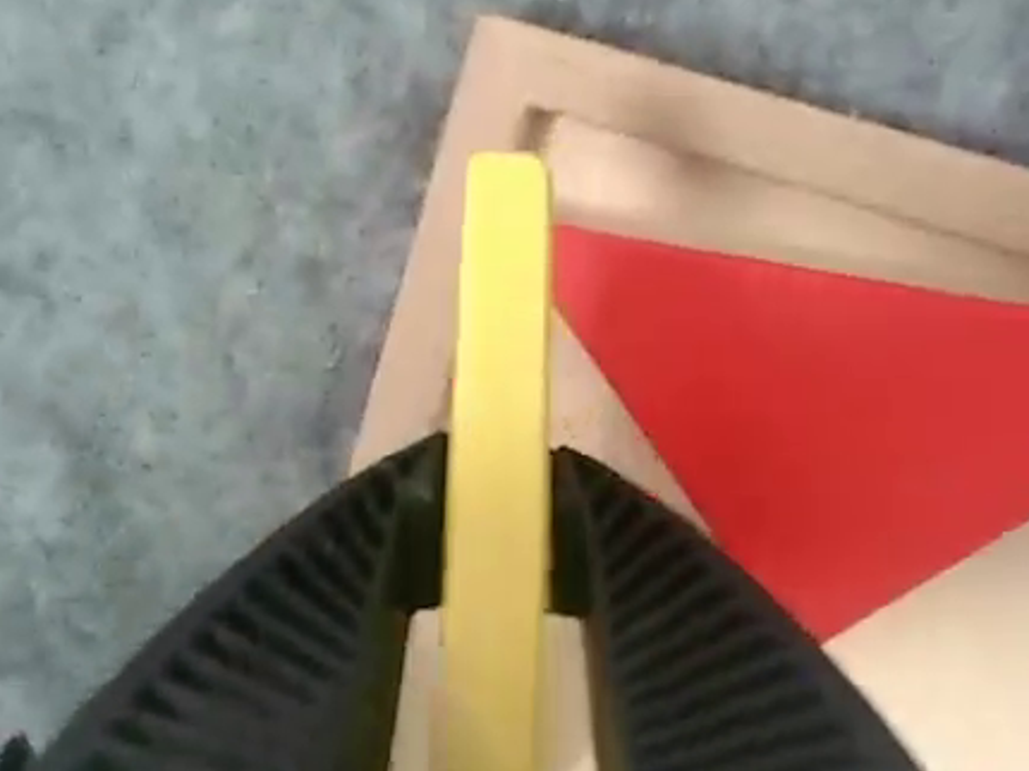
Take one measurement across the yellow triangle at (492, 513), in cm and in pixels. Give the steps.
Physical span ≈ 1.1 cm
Edge pixels: (443, 513), (549, 513)
Span in the image = 549 - 443 = 106 px
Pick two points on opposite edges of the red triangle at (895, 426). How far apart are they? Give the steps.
Physical span ≈ 4.1 cm
Edge pixels: (862, 615), (919, 290)
Span in the image = √((919 - 862)² + (615 - 290)²) = 330 px
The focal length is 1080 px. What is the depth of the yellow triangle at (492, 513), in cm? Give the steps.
Distance = focal length × physical span / span in the image = 1080 × 1.1 / 106 = 11.2 cm
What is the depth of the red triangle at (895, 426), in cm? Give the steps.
Distance = focal length × physical span / span in the image = 1080 × 4.1 / 330 = 13.4 cm
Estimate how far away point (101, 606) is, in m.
0.16
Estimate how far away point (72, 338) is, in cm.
16.1
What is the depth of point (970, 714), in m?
0.14
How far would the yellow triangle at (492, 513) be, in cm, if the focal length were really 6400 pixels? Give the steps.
Distance = focal length × physical span / span in the image = 6400 × 1.1 / 106 = 66.4 cm
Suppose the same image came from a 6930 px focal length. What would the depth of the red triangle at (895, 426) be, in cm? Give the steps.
Distance = focal length × physical span / span in the image = 6930 × 4.1 / 330 = 86.1 cm
